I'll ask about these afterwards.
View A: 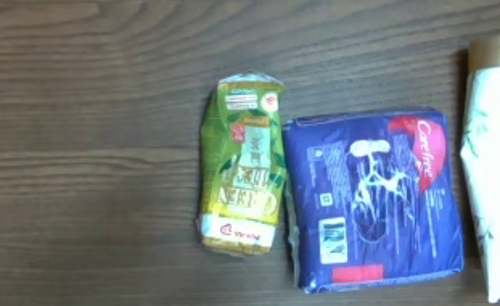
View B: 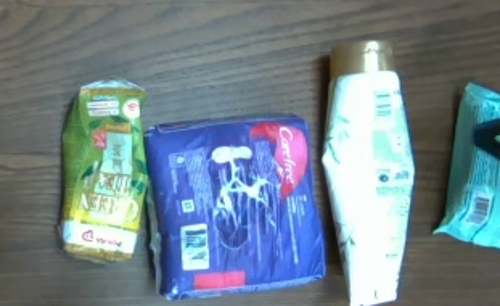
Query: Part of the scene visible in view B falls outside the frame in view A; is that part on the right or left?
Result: Right.
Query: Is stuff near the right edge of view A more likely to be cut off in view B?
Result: No.
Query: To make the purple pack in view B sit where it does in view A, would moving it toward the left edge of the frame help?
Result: No.
